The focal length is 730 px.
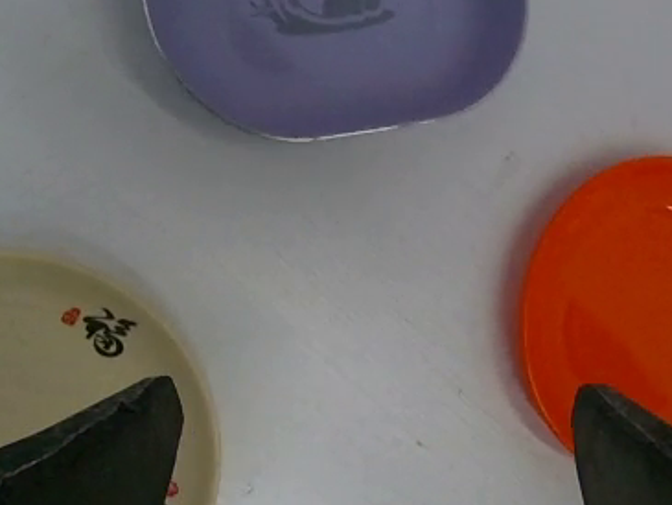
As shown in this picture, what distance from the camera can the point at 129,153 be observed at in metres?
0.28

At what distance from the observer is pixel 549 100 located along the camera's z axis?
1.072 ft

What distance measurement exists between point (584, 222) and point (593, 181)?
1.8 centimetres

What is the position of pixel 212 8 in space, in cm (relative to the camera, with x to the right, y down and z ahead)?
(-4.6, -9.2, 28.9)

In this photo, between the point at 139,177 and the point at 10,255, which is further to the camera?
the point at 139,177

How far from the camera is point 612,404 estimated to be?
0.394 feet

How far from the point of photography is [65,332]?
0.27 m

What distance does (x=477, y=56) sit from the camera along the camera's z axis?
304 mm

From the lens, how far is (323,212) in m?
0.30

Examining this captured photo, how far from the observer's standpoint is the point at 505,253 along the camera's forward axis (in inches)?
12.57

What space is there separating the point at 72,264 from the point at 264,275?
71 mm

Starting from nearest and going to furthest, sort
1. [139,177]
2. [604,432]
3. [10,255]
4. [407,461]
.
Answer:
[604,432], [10,255], [139,177], [407,461]

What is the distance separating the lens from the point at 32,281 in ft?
0.87

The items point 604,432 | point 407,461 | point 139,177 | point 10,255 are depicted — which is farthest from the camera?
point 407,461

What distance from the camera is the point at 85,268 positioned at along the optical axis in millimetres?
267

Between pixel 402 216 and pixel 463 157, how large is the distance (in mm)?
38

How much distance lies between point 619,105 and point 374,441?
0.631 ft

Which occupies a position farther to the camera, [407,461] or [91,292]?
[407,461]

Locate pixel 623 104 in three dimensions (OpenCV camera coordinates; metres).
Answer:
(0.136, -0.070, 0.336)

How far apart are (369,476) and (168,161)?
0.497ft

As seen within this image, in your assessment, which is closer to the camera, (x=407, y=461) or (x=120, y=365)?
(x=120, y=365)

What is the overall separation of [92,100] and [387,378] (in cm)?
15.8

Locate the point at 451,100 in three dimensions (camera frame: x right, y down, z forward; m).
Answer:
(0.048, -0.062, 0.299)
